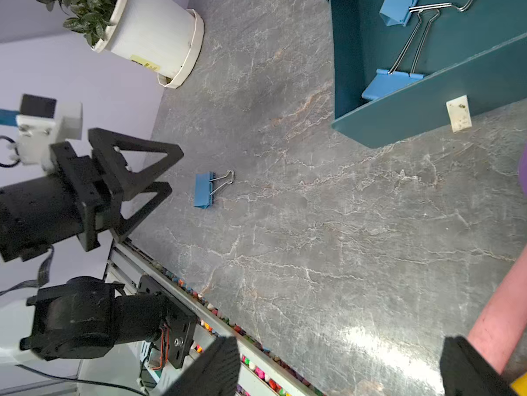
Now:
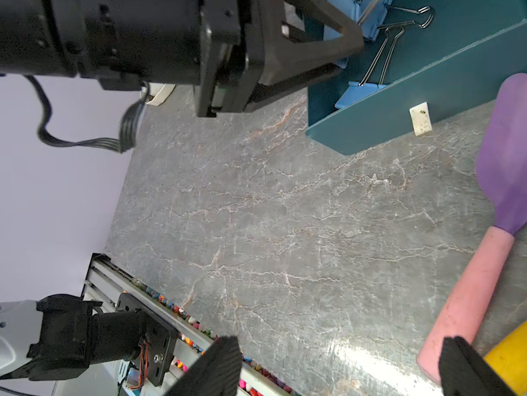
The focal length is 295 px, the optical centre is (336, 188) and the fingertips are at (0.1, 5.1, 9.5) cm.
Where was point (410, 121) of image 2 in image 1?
[446, 115]
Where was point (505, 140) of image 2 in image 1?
out of view
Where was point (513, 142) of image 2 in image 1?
out of view
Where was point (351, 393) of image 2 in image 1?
[374, 395]
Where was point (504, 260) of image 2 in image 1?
out of view
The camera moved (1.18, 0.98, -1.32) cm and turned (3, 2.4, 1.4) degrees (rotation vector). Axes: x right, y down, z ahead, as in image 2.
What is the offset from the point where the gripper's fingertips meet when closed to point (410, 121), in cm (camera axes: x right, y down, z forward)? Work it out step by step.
In image 1: (446, 115)
Lens distortion: small
With the camera's turn undone = (446, 115) rotated by (-3, -2.4, -1.4) degrees = (429, 130)
Parallax in x = 429 - 410 = 19 px
Pixels from centre = 429 - 336 = 93 px
Depth = (focal length * move right - pixels from centre * move ahead) / parallax = (295 * 1.18 - 93 * (-1.32)) / 19 = (348.1 - (-122.76)) / 19 = 470.86 / 19 = 24.8 cm
Right of the camera ~ 6.2 cm
Down from the camera ~ -5.3 cm
Offset = (right, down, depth) - fingertips = (6.2, -5.3, 24.8) - (0.1, 5.1, 9.5) = (6.1, -10.4, 15.3) cm
If I closed now, would that point be between the fingertips? no
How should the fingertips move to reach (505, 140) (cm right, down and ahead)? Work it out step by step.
In image 1: out of view, so can't triangulate
Depth by eye ~ 21.0 cm
Right of the camera ~ 12.1 cm
Down from the camera ~ -3.2 cm
Offset = (right, down, depth) - fingertips = (12.1, -3.2, 21.0) - (0.1, 5.1, 9.5) = (12.0, -8.3, 11.5) cm
If I closed now, would that point be between the fingertips? no
